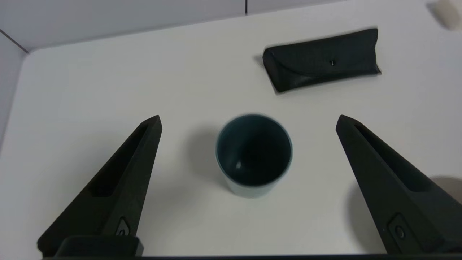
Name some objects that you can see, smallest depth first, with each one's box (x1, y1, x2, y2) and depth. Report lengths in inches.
dark green cup: [216, 114, 292, 198]; 12.1 in
black leather glasses case: [263, 28, 381, 92]; 13.3 in

